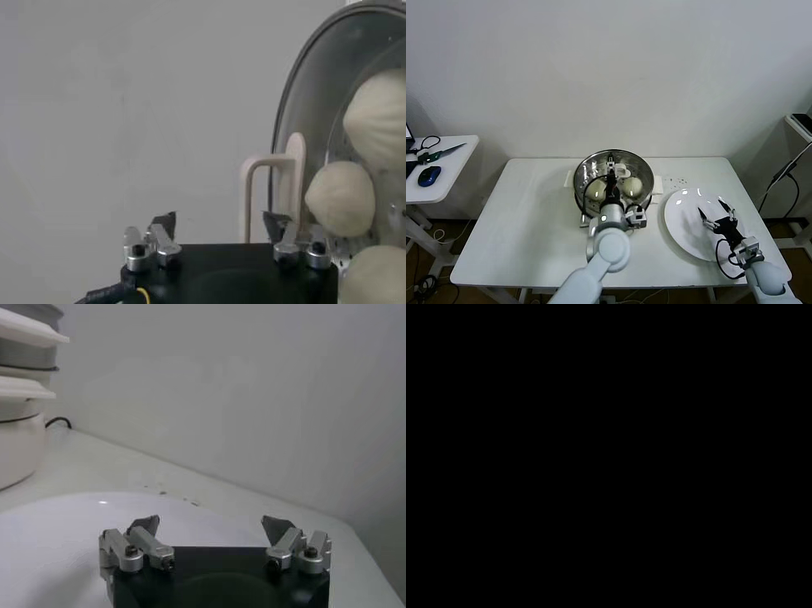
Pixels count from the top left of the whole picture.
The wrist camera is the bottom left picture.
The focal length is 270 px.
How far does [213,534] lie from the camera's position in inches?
13.55

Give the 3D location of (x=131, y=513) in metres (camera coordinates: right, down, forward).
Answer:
(-0.086, 0.068, 0.323)

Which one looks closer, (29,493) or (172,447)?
(29,493)

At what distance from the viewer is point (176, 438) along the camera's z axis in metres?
0.573

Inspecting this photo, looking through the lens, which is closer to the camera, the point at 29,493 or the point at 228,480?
the point at 29,493

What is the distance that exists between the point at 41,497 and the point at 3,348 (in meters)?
0.168

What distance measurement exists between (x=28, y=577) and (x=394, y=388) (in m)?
0.549

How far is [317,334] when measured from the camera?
1.527ft

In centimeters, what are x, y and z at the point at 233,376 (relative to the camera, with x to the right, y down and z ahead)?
(5.6, -15.0, 51.8)

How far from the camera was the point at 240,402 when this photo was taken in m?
0.523

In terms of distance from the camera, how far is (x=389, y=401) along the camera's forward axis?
0.457m

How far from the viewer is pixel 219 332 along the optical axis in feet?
1.679

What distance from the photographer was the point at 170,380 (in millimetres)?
552

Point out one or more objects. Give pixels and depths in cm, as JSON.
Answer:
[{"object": "white plate", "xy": [55, 543], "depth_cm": 24.3}]

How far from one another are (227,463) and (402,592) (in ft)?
1.342

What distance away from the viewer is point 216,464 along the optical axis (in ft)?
1.839

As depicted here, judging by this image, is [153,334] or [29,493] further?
[153,334]

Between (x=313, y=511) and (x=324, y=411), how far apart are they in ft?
0.617
